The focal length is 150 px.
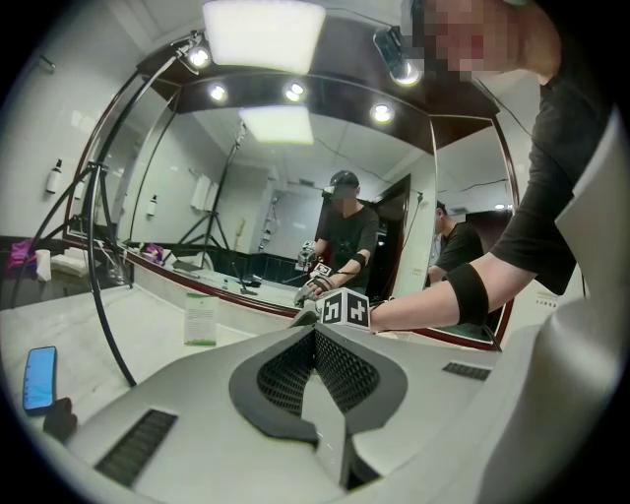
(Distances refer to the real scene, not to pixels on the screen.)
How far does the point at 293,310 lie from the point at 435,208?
0.682 meters

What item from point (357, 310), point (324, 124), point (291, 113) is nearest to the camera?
point (357, 310)

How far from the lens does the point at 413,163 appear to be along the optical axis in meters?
1.041

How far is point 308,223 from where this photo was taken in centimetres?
253.3

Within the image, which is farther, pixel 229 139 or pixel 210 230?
pixel 229 139

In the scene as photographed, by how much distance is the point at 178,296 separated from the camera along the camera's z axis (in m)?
0.437

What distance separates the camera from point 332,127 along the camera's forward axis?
3.435 ft

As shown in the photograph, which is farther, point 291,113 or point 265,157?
point 265,157

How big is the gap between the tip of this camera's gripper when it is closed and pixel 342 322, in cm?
11.9

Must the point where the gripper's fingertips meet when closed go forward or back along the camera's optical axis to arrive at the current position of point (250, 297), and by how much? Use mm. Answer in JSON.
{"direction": "forward", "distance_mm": 349}

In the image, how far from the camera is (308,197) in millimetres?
2490

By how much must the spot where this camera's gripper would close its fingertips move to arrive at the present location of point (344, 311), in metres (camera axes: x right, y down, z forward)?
(0.043, 0.044, 0.110)

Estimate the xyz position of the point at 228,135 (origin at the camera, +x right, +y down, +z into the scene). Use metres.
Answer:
(-0.934, -1.292, 1.304)

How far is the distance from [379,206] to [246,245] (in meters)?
1.742

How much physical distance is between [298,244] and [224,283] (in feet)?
5.712

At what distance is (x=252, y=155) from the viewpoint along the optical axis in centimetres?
168.8

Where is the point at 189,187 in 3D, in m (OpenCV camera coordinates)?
(-1.212, -0.617, 1.167)

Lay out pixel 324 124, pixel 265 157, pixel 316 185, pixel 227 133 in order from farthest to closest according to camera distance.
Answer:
pixel 316 185 > pixel 265 157 > pixel 227 133 > pixel 324 124

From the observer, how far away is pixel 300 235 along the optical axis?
2.542 meters

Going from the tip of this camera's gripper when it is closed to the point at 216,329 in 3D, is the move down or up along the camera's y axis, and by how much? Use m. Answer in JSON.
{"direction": "down", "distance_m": 0.178}

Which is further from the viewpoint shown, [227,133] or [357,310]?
[227,133]

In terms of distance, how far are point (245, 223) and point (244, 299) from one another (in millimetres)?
1601

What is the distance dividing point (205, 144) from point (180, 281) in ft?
5.111

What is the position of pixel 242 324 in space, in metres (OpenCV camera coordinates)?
(-0.235, 0.256, 0.450)

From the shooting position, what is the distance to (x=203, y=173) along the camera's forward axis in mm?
1299

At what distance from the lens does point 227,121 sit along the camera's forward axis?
3.604 feet

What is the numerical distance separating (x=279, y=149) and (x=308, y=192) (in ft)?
3.408
